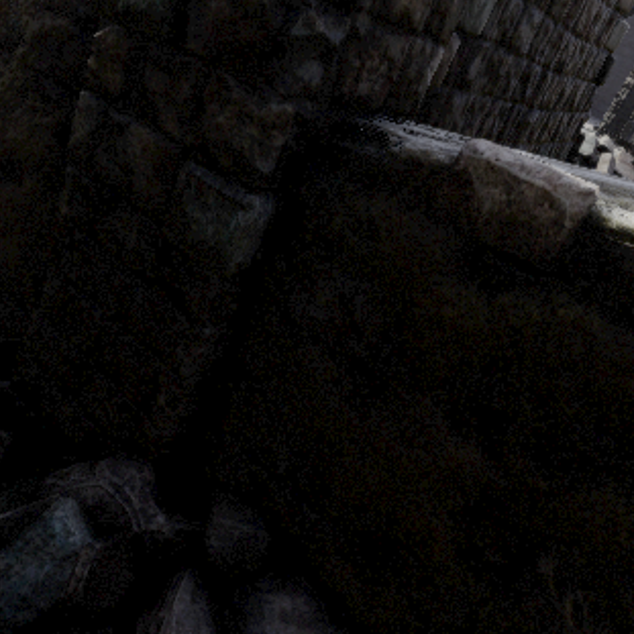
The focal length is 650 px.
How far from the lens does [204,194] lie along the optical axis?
2993mm

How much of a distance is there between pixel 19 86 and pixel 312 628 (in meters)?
3.71

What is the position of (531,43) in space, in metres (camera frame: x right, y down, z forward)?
(1.93, -2.48, 5.64)

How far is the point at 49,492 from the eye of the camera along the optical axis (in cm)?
391

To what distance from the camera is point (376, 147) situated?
115 inches

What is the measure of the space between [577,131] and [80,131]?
7437mm

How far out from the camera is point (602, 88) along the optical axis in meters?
28.3

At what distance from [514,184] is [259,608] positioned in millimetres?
2475

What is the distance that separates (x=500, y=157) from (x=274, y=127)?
96 centimetres

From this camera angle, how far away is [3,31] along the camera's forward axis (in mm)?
4288

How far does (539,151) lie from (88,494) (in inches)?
255

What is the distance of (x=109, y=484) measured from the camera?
3737mm

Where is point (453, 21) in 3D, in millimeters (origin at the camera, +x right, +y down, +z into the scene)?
(753, -1638, 3413)

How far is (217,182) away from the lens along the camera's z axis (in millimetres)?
2954

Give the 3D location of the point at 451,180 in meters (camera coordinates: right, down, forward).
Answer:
(0.56, -0.58, 2.69)

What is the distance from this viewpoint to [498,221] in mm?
2631

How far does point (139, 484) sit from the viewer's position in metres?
3.69
